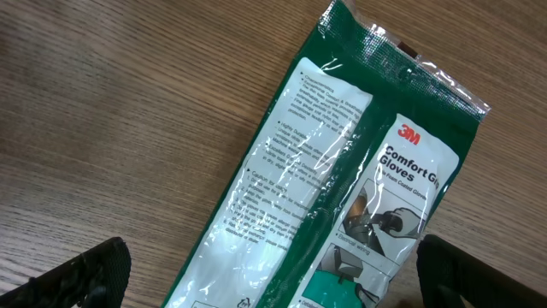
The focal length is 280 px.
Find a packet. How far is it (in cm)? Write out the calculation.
Location: (348, 168)
Edges: (248, 149), (416, 240)
Size in the image = √((416 − 248)² + (240 − 149)²) = 191 px
Actual size ≈ 12.6 cm
Depth = focal length × actual size / size in the image = 280 × 12.6 / 191 = 18.5 cm
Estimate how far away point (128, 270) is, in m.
0.09
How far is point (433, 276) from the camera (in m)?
0.08
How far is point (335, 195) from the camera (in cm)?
17.5
